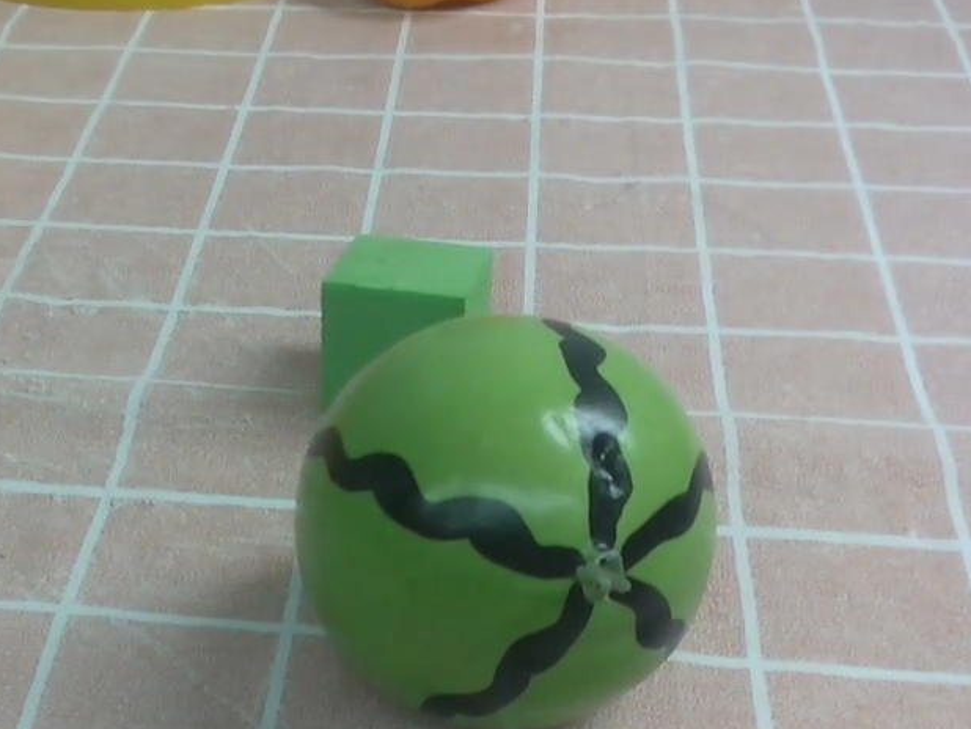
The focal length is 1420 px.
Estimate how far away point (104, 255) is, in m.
0.418
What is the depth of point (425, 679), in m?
0.259
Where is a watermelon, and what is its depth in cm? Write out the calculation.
Pixel: (505, 528)
Endpoints: (296, 523), (714, 523)
Span in pixels = 714 - 296 = 418 px
True span ≈ 7.6 cm
Depth = focal length * true span / span in pixels = 1420 * 7.6 / 418 = 25.8 cm
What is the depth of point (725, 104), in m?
0.481
